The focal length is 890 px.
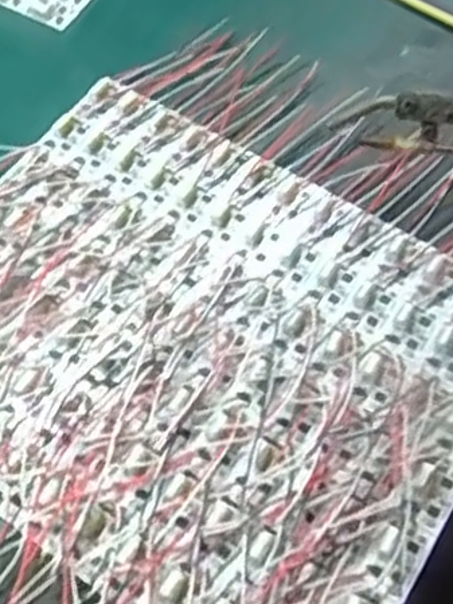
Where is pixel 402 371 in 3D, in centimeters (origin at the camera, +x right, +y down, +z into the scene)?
(8.7, 3.4, 45.6)

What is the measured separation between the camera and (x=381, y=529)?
413 millimetres

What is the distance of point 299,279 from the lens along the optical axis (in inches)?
18.92

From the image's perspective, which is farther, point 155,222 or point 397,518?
point 155,222

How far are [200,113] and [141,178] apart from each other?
59 mm

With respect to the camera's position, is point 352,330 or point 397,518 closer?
point 397,518

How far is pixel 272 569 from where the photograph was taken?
39.7cm

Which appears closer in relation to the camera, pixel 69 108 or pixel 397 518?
pixel 397 518

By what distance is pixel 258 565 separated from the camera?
40.2 centimetres

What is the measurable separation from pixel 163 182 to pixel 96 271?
0.239 ft

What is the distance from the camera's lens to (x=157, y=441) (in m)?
0.429

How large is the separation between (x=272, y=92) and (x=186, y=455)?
0.238 metres

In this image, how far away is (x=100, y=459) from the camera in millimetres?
424

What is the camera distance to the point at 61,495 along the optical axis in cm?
40.7

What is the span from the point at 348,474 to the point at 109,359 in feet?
0.416

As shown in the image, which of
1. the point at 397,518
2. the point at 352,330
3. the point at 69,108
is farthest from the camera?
the point at 69,108

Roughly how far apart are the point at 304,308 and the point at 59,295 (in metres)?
0.128

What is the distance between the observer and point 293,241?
492 mm

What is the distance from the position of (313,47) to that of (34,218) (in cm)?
21.6

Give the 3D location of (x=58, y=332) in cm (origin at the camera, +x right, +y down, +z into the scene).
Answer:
(-8.6, 1.5, 45.3)

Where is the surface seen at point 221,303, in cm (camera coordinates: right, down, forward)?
(-0.3, 0.0, 46.3)

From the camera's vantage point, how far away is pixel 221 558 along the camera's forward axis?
0.406 m

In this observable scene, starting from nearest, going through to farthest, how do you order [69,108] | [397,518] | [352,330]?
[397,518] → [352,330] → [69,108]
